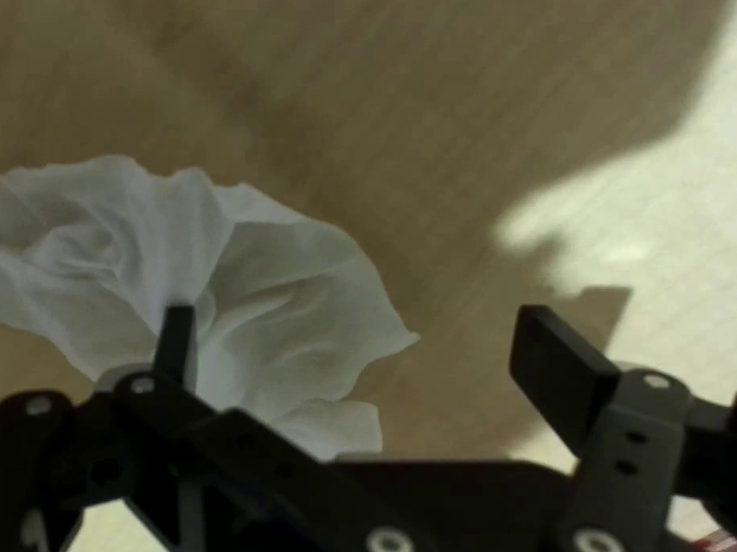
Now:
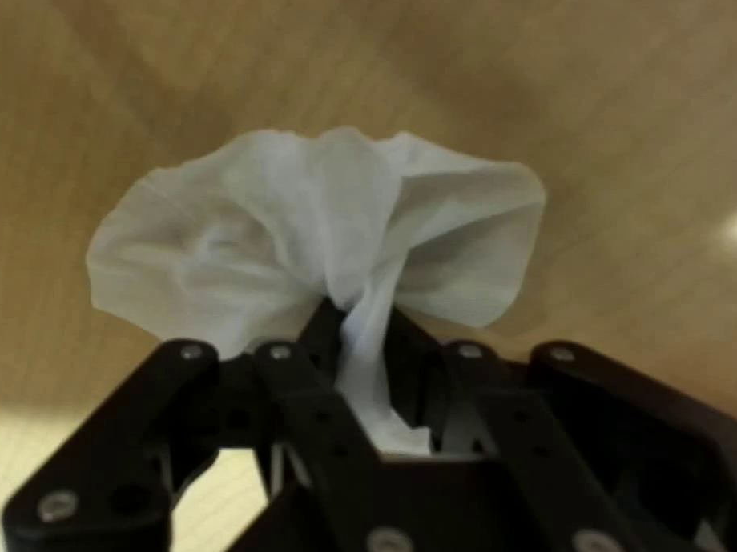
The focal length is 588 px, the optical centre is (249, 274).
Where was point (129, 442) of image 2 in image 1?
on the gripper
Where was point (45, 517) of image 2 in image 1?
on the gripper
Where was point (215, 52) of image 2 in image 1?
[458, 193]
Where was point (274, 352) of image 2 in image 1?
on the gripper
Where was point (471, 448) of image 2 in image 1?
on the gripper
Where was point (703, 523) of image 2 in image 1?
on the gripper
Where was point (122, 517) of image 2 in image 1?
on the gripper
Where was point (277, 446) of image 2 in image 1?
on the gripper
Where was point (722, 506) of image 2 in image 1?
on the gripper
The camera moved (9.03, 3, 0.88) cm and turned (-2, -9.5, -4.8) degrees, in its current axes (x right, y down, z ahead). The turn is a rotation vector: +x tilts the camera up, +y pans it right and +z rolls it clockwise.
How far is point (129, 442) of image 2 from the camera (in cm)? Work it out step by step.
In image 1: it moves with the camera, so can't triangulate
Depth by eye ≈ 9.7 cm
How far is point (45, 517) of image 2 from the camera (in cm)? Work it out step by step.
In image 1: it moves with the camera, so can't triangulate
Depth by eye ≈ 8.1 cm
